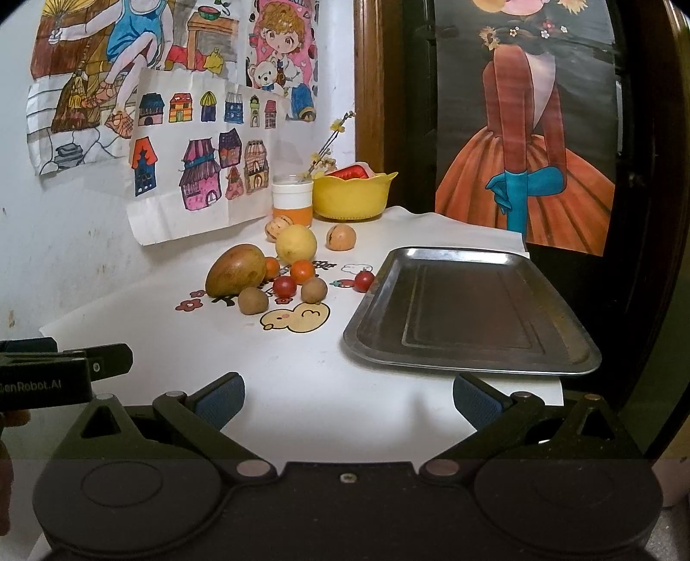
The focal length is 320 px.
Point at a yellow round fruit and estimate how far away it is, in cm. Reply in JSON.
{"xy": [296, 244], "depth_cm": 41.0}
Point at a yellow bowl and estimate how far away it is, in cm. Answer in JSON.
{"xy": [339, 199], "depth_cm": 63.7}
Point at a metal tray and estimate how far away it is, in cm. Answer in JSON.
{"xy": [449, 308], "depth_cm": 31.3}
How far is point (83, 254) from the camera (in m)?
0.301
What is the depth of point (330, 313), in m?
0.315
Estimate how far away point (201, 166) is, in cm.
43.5
